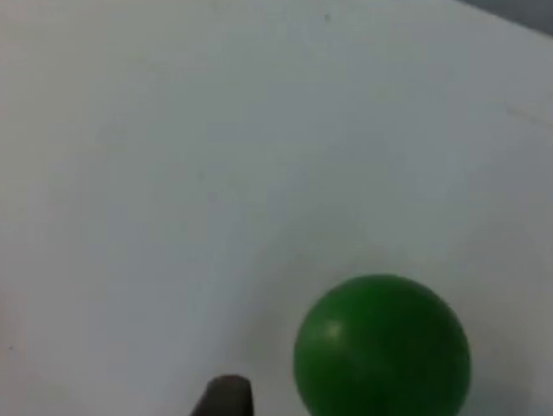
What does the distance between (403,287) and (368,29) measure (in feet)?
0.421

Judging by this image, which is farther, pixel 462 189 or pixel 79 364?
pixel 462 189

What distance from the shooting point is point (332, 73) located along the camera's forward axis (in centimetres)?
26.4

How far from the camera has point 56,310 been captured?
218 mm

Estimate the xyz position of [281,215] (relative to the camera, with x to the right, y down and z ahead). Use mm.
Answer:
(2, 2, 235)

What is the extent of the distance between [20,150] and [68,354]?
73mm

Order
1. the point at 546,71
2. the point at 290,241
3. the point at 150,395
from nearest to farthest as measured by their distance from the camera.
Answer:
the point at 150,395, the point at 290,241, the point at 546,71

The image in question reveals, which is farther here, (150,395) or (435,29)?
(435,29)

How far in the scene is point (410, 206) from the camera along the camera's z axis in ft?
0.779

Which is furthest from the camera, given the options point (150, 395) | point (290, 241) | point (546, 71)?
point (546, 71)

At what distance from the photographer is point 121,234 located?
231 mm

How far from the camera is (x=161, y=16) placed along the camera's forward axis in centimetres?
27.7

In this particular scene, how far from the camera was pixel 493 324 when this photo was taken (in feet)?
0.712

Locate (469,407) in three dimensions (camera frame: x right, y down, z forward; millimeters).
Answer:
(52, 54, 204)

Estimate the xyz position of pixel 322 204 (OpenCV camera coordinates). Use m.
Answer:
(0.014, -0.001, 0.238)

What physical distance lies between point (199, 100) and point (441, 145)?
3.23 inches

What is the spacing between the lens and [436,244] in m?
0.230

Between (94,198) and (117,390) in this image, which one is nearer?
(117,390)

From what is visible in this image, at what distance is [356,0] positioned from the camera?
28.2 cm

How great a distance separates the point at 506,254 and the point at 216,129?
0.100 m

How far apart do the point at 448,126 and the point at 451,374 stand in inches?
4.14

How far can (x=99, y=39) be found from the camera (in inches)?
10.67
